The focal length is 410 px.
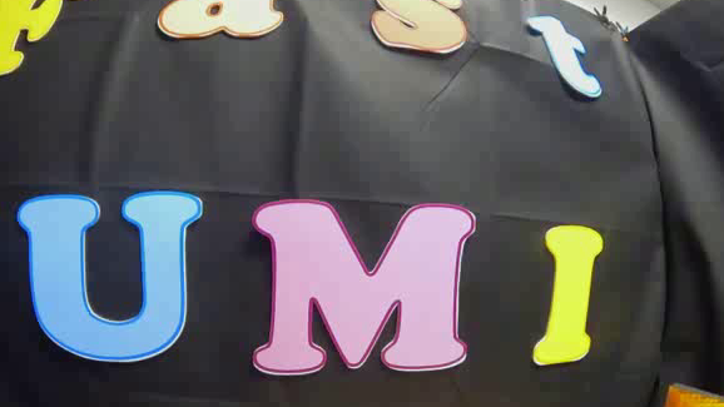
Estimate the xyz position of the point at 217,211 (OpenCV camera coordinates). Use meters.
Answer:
(-0.229, 0.010, 0.608)

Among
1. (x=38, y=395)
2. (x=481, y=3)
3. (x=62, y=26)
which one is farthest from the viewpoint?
(x=481, y=3)

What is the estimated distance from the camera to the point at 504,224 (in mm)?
685

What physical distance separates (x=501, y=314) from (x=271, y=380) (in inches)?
16.54

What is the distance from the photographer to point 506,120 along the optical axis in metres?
0.730

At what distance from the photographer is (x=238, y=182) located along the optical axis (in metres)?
0.622

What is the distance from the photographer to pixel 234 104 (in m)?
0.644

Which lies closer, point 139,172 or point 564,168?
point 139,172

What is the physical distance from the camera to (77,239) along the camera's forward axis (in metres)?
0.534

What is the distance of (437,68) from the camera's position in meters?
0.730

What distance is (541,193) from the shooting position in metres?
0.710

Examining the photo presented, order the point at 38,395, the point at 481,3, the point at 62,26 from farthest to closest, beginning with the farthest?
1. the point at 481,3
2. the point at 62,26
3. the point at 38,395

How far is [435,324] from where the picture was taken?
634 mm

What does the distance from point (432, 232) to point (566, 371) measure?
0.436m

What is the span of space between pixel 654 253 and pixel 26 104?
1355 millimetres

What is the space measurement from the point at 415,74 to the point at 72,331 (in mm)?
804

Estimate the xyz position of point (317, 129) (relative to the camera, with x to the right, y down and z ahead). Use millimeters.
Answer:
(-72, -143, 662)

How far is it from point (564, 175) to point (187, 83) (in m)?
0.726

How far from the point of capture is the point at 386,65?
71.1 cm

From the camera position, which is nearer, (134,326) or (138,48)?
(134,326)

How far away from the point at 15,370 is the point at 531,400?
3.332 feet

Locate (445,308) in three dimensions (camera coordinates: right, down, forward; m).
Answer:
(0.143, 0.196, 0.640)
